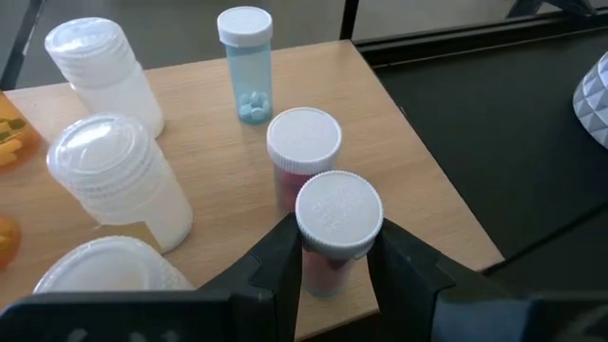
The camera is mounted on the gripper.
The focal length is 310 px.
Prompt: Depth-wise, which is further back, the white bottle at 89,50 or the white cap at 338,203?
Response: The white bottle

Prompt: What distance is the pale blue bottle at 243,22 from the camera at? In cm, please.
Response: 14.7 cm

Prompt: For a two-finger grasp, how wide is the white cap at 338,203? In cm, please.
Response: 2.5 cm

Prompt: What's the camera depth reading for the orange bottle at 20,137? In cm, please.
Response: 16.5 cm

